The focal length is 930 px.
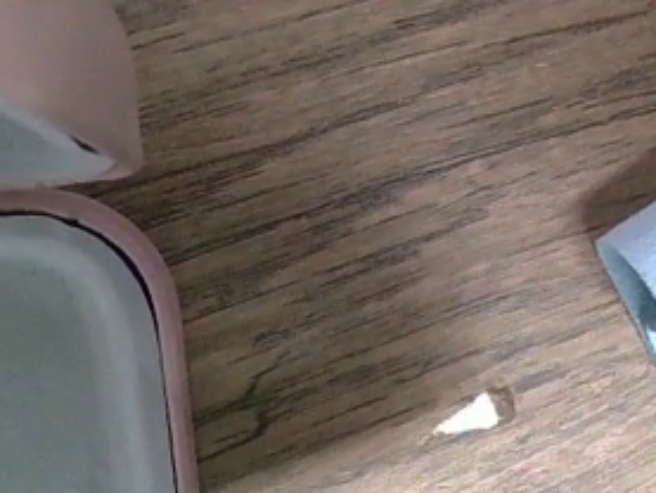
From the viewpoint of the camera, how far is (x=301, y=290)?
11.9cm

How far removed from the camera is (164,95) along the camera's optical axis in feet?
0.375

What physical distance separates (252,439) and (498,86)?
5.5 cm

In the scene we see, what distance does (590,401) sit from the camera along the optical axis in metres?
0.125

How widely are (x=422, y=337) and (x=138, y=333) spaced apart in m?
0.036

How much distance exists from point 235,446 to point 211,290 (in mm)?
20

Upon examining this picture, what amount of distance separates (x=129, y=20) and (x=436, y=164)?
0.040 metres

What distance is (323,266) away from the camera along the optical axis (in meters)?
0.119

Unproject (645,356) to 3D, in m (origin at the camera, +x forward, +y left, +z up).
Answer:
(0.125, -0.044, -0.015)

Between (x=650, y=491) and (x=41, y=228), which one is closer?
(x=41, y=228)

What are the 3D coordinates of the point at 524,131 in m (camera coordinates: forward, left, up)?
(0.119, -0.026, 0.015)

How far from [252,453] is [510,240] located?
1.68 inches

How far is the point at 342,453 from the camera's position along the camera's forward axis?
122mm

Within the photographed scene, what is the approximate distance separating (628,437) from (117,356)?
69 mm

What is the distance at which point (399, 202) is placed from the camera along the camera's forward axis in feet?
0.389

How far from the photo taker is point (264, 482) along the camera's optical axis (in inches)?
4.80

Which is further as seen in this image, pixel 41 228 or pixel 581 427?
pixel 581 427

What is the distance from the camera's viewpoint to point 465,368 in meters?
0.122

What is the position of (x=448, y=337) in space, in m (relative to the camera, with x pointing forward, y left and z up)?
(0.122, -0.016, -0.012)

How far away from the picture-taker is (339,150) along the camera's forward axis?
0.117 meters
